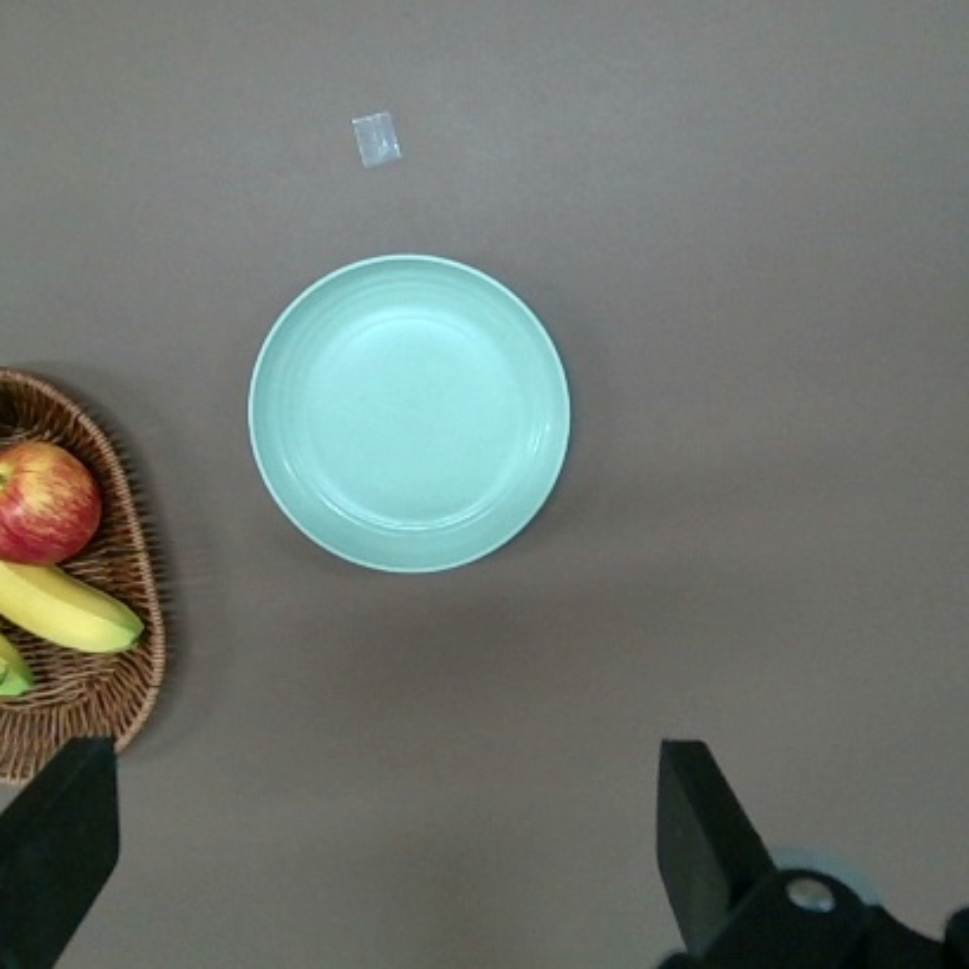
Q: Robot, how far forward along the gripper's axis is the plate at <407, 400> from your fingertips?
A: About 0.422 m along the axis.
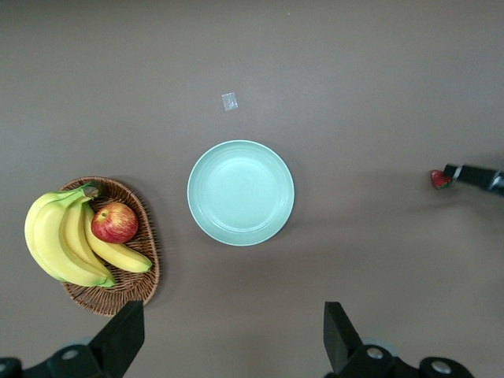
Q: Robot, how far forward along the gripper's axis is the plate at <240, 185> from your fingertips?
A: About 0.422 m along the axis.
